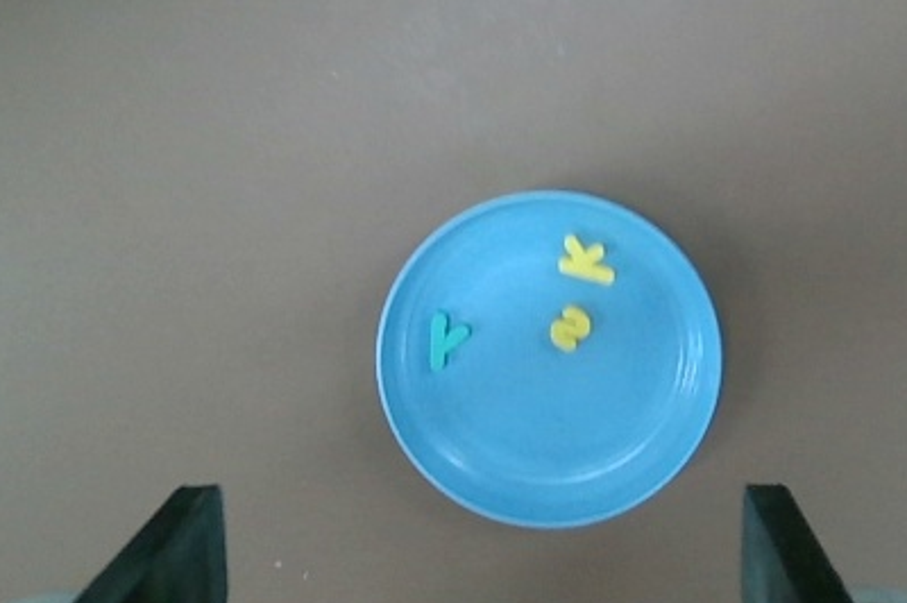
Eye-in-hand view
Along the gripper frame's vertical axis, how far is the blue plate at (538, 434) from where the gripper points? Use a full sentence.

The up/down offset of the blue plate at (538, 434) from the tool axis, in gripper coordinates, is 12.5 centimetres down.

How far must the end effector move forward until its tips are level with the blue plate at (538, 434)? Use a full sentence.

Ignoring sideways offset, the blue plate at (538, 434) is ahead of the fingertips along the gripper's pointing direction by 35.1 centimetres.

